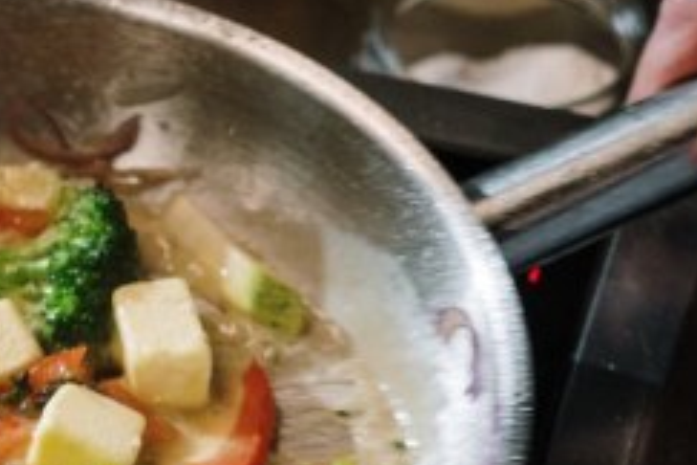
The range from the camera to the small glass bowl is 93.0 cm.
